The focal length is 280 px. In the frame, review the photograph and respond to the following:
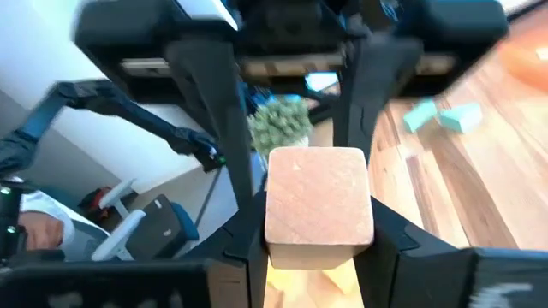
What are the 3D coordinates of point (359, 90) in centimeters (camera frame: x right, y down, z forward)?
(3.5, -2.8, 12.0)

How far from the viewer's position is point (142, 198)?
3.520 metres

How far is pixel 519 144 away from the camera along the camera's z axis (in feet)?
1.267

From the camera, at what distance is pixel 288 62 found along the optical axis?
14.2 cm

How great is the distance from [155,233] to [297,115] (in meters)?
1.107

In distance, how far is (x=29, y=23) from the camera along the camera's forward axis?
8.194 feet

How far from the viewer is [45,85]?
2.791 m

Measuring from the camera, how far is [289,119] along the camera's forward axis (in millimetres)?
605

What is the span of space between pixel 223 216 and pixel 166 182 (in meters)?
1.684

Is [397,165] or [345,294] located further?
[397,165]

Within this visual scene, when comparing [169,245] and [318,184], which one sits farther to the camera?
[169,245]

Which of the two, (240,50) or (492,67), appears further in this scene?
(492,67)

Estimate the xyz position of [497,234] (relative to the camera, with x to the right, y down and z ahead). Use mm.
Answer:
(258, 94, 324)

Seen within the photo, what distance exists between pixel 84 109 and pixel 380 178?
0.703 metres

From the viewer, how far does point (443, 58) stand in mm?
140

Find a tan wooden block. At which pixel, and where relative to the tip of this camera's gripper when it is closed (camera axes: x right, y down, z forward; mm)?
(318, 200), offset (1, -6, -33)

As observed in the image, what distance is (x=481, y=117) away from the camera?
45.3 centimetres

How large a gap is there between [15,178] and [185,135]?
38.2 centimetres
